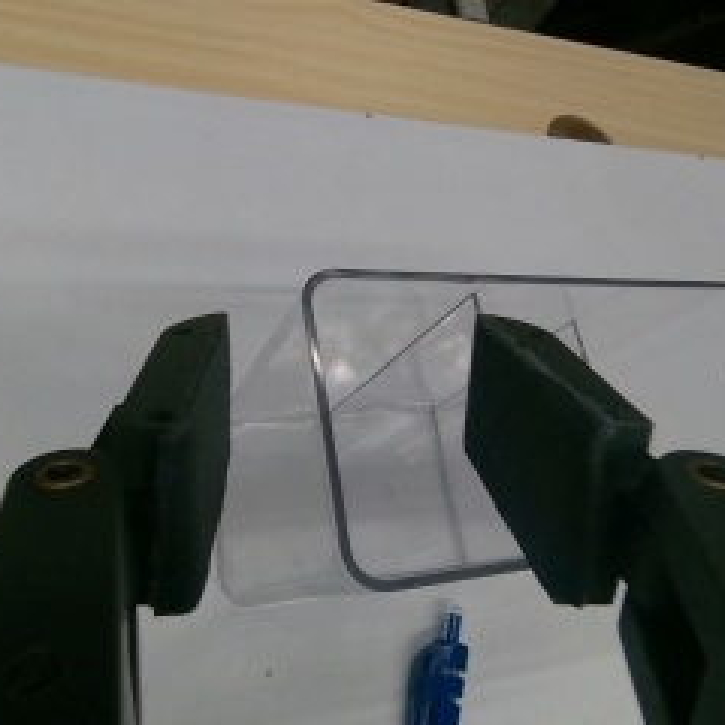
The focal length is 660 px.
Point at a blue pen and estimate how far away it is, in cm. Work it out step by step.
Pixel: (436, 687)
Opposite edges: (412, 664), (463, 671)
Size in the image = sqrt((463 - 412)^2 + (671 - 664)^2) = 51 px
Actual size ≈ 1.6 cm
Depth = focal length * actual size / size in the image = 660 * 1.6 / 51 = 20.7 cm
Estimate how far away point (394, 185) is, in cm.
28.0
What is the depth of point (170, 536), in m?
0.078
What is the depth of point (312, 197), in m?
0.264
